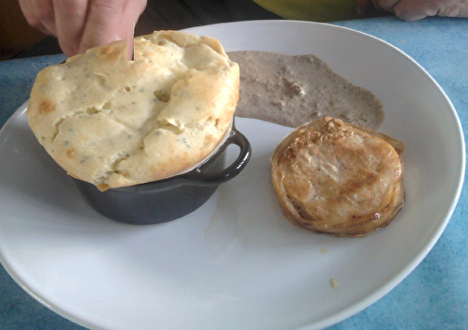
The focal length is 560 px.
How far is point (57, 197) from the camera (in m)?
0.34
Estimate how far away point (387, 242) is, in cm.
30.6
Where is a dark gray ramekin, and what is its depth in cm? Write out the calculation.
Position in the image: (169, 188)
Edge pixels: (100, 213), (248, 160)
Size in the image = sqrt((248 - 100)^2 + (213 - 160)^2) = 157 px
Real size: about 8.6 cm
Depth = focal length * real size / size in the image = 560 * 8.6 / 157 = 30.7 cm
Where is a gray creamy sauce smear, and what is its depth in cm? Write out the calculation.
Position in the image: (299, 92)
Edge pixels: (241, 77), (382, 111)
Size in the image = sqrt((382 - 241)^2 + (111 - 77)^2) = 145 px
Real size: about 10.3 cm
Depth = focal length * real size / size in the image = 560 * 10.3 / 145 = 39.8 cm
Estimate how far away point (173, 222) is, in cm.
32.9
